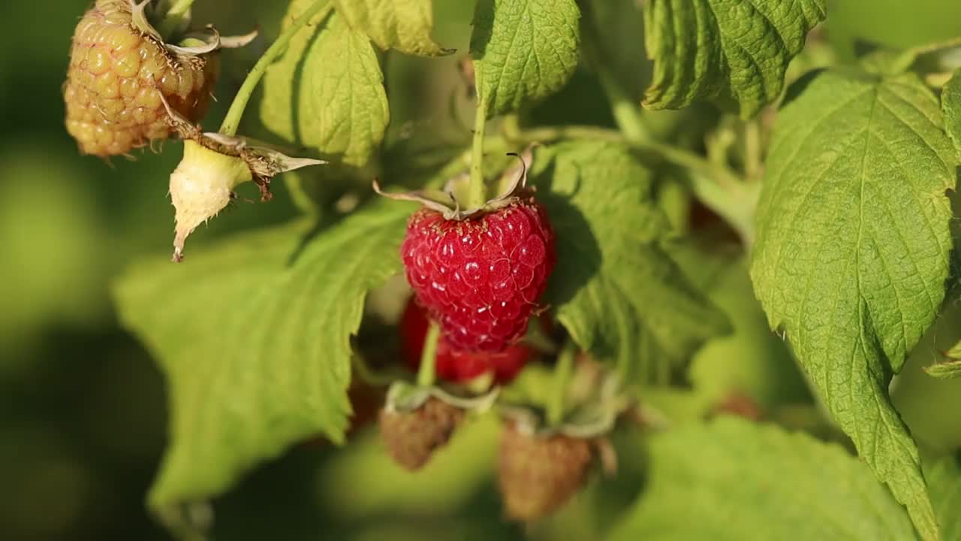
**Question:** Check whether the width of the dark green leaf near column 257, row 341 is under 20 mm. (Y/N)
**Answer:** N.

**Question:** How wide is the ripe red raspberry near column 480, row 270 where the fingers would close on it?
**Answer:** The ripe red raspberry near column 480, row 270 has a width of 19 mm.

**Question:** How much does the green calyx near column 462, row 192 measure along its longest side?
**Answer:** End to end, the green calyx near column 462, row 192 spans about 19 mm.

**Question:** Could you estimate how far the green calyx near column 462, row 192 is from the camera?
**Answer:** The estimated depth of the green calyx near column 462, row 192 from the camera is 212 mm.

